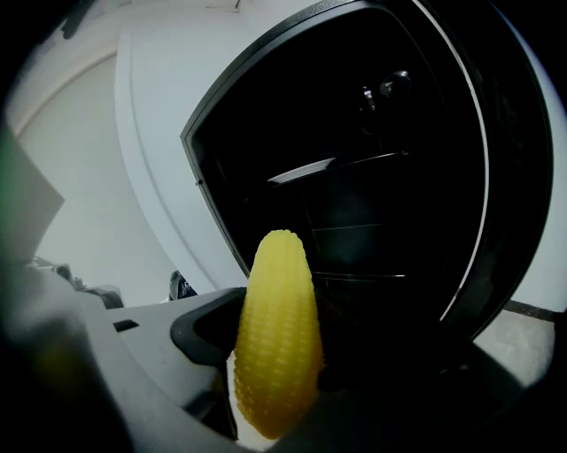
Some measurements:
(1) Could you tell me how far apart point <182, 282> and point <261, 331> really are (centimeters)?
Solution: 81.8 centimeters
(2) I'd like the distance from the camera to point <281, 274>. Answer in centimeters.
Solution: 9.6 centimeters
(3) Point <264, 292> vs point <182, 282>: is the first one farther from the camera?
Solution: Nope
(4) From the camera, how far is point <282, 284> (centimeters)?
Solution: 9.0 centimeters
(5) For point <174, 280> and point <261, 331>, which is farther from the camera?
Solution: Point <174, 280>
